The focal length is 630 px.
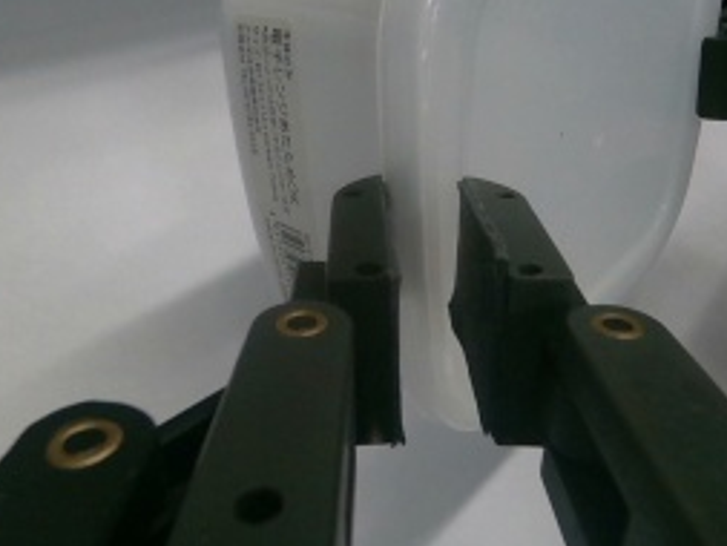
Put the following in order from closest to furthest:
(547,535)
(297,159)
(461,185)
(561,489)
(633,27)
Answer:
1. (561,489)
2. (461,185)
3. (297,159)
4. (633,27)
5. (547,535)

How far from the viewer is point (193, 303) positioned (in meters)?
0.19

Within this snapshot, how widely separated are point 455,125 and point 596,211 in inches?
3.33

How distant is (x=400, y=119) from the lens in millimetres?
108

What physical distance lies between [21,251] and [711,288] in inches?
11.05

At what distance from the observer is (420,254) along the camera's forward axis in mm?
119

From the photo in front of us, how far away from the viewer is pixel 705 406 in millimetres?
60

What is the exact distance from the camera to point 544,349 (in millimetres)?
81

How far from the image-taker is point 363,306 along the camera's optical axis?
81 mm

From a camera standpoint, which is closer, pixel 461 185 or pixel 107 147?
pixel 461 185

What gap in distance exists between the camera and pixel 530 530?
18.8 cm

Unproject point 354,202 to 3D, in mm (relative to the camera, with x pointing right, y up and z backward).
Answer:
(-1, 12, -104)

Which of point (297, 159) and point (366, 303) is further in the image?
point (297, 159)

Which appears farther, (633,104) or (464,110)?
(633,104)

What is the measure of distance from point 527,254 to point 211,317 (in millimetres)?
124

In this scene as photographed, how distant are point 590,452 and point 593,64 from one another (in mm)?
123

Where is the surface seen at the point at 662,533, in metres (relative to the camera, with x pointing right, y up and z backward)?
(0.024, -0.021, -0.050)

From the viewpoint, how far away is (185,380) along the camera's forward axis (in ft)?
0.57

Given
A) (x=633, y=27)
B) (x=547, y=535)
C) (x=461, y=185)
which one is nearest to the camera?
(x=461, y=185)

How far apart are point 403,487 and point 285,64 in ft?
0.39

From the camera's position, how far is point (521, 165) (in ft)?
0.51

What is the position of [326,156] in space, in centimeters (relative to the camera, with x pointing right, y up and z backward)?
(-0.8, 2.5, -13.2)

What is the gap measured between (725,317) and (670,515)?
268mm
